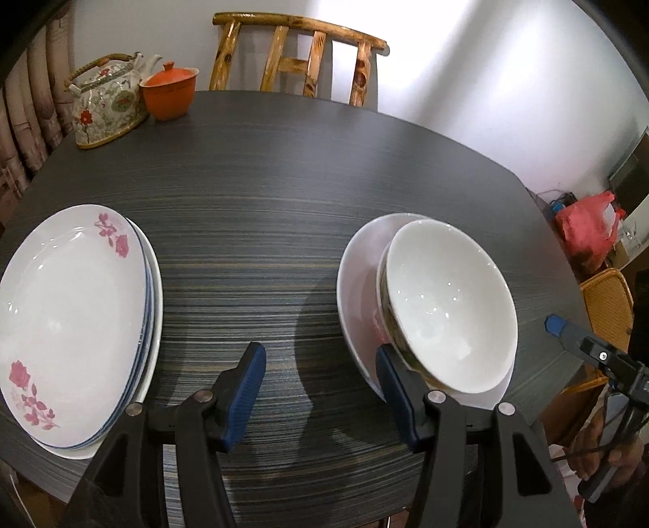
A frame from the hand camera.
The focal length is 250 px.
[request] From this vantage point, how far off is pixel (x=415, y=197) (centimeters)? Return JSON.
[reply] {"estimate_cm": 29.2}
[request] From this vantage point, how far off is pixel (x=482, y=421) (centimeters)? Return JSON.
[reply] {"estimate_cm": 6.1}
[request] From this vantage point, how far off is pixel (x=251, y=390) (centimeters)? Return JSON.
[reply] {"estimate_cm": 8.9}
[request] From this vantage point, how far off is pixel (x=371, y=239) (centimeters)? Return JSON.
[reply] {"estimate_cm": 14.6}
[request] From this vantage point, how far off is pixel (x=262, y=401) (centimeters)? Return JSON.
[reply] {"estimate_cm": 13.9}
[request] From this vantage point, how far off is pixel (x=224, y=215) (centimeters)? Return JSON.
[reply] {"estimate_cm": 19.9}
